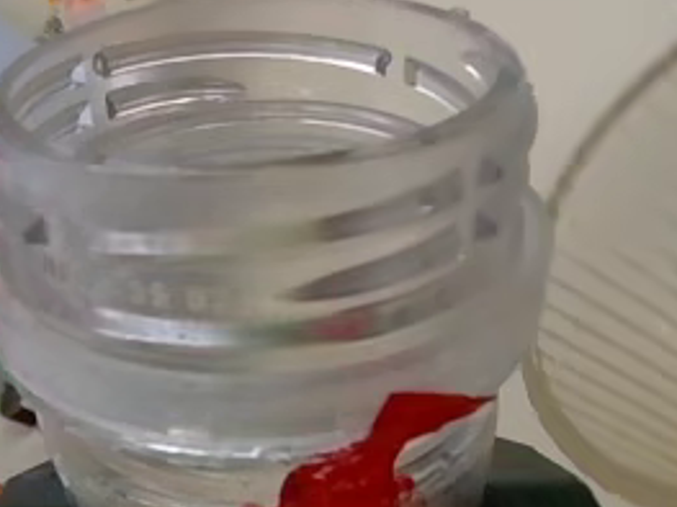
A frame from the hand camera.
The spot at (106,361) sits 6 centimetres from the camera.
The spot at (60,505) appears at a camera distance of 7 centimetres.
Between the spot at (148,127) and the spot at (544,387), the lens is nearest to the spot at (148,127).
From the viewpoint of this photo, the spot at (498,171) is 7 centimetres away.
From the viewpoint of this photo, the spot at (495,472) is 8 centimetres away.
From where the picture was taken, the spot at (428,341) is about 6 centimetres away.
